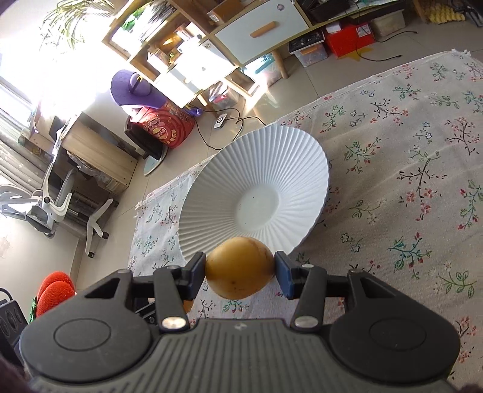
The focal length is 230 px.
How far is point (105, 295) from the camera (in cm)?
7.1
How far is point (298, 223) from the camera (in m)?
0.214
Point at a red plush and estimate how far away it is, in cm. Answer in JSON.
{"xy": [59, 291], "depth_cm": 38.8}
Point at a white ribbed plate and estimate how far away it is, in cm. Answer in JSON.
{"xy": [264, 187], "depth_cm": 29.7}
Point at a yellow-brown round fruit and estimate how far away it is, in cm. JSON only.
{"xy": [240, 266], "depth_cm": 12.3}
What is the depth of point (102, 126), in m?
1.516
